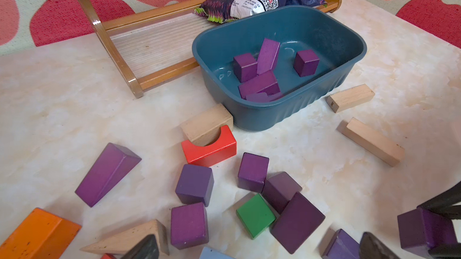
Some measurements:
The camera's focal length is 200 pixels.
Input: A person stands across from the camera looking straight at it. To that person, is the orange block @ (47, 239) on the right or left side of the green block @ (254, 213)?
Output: right
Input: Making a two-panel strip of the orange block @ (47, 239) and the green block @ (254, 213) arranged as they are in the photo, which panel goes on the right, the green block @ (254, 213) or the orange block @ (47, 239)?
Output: the green block
